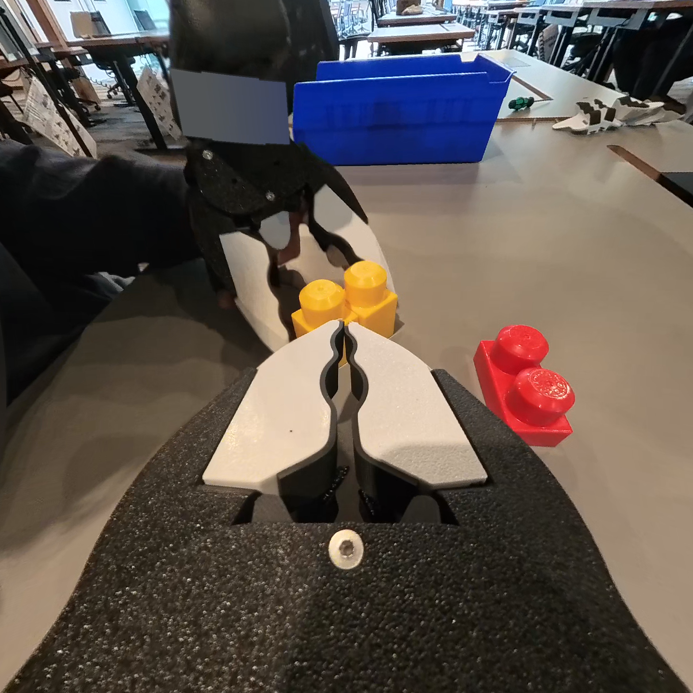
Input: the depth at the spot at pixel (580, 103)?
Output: Around 53.0 cm.
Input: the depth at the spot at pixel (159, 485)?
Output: Around 6.2 cm.
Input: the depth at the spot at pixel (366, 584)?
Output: Around 4.4 cm.
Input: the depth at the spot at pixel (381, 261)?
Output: Around 21.5 cm.
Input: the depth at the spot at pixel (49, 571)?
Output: Around 13.6 cm.
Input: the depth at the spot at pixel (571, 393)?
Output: Around 14.2 cm.
